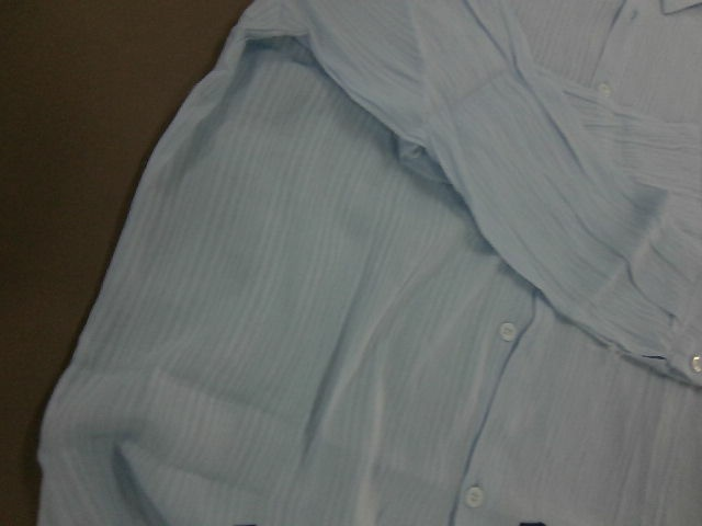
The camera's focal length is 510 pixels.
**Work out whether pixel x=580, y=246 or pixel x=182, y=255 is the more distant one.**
pixel x=580, y=246

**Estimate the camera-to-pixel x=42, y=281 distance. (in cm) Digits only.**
26.4

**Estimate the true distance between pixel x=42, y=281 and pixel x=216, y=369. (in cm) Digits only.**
10.1

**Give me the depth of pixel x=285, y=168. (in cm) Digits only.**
31.3

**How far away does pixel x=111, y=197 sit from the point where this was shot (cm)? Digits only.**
28.0

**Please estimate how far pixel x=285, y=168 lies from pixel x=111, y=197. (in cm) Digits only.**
10.0

